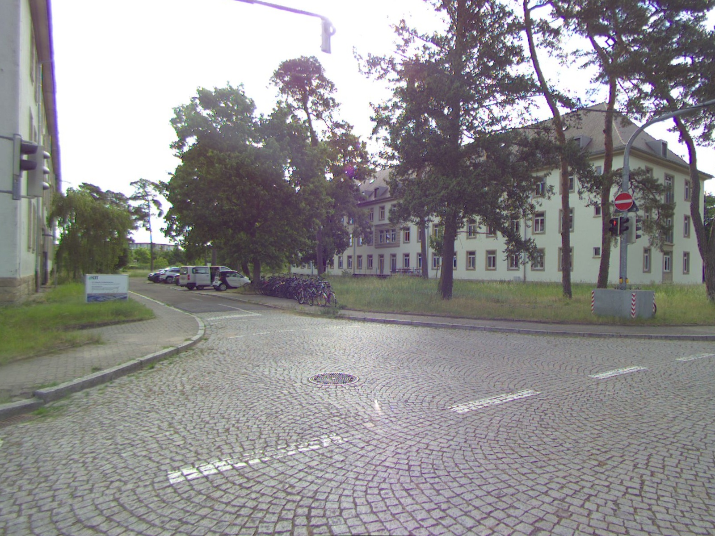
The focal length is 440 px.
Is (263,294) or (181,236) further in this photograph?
(181,236)

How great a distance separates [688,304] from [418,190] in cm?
1153

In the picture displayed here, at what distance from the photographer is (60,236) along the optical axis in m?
31.4

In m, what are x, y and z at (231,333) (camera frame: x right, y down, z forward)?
(-3.11, 1.57, 10.99)

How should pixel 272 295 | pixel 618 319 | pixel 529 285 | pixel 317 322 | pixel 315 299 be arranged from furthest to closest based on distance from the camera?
pixel 529 285 → pixel 272 295 → pixel 315 299 → pixel 618 319 → pixel 317 322

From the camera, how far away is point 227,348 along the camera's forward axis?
9056mm

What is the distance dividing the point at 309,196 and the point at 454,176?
1412cm

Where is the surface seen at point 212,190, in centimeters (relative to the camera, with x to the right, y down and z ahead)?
(-933, -485, 2884)

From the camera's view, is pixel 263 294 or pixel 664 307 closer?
pixel 664 307

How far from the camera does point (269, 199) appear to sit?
2619cm

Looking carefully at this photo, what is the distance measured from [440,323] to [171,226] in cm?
4793

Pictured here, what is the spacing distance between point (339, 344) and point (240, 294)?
1762cm

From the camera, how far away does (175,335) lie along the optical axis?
10492 mm

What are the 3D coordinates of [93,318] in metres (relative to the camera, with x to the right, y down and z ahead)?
(-7.66, 1.40, 13.00)

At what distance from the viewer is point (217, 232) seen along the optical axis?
30146 mm

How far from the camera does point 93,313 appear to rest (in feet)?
43.8

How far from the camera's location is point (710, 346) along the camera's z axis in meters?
9.36

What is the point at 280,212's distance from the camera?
2972 centimetres

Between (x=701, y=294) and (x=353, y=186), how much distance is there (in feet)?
170

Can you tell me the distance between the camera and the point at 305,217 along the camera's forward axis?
28.7 m

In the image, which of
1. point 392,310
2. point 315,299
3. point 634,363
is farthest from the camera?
point 315,299

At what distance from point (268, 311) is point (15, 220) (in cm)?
876

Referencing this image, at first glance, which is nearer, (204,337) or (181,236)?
(204,337)
